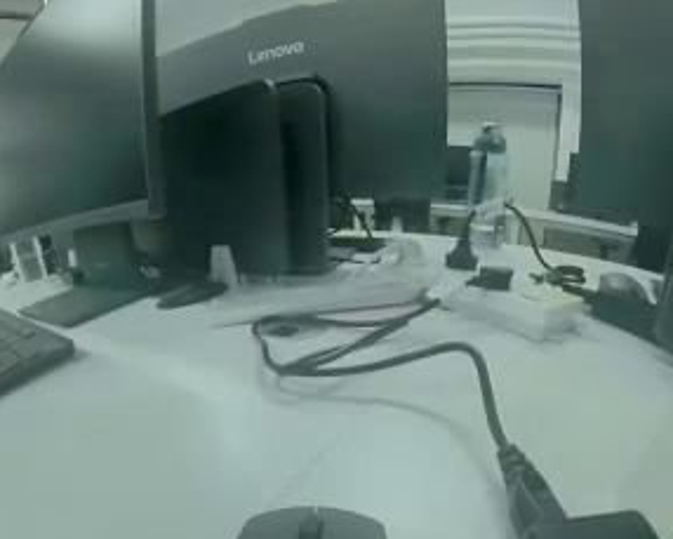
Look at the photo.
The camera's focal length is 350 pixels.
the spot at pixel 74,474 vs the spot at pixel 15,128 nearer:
the spot at pixel 74,474
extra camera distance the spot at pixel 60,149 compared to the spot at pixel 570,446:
217 millimetres
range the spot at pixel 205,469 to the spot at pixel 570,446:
205 millimetres
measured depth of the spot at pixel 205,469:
152 millimetres
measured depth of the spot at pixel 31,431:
176 millimetres
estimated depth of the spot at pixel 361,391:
226 millimetres
